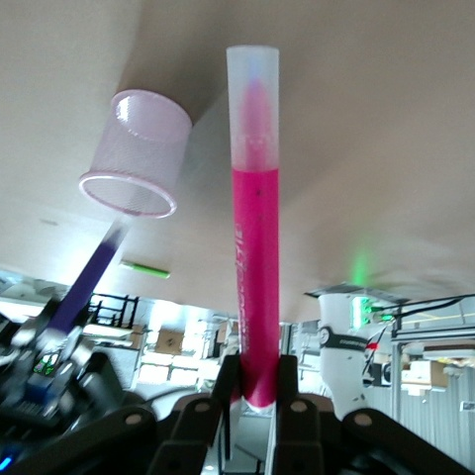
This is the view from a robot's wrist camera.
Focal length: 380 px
The holder — depth?
Approx. 35 cm.
what is distance between the holder seen at [139, 152] and the magenta pen seen at [253, 248]
Approx. 27 cm.
Let me know whether the magenta pen exceeds 3 cm in width. True or false?
False.
What is the longest measurement of the holder?
Approx. 13 cm.
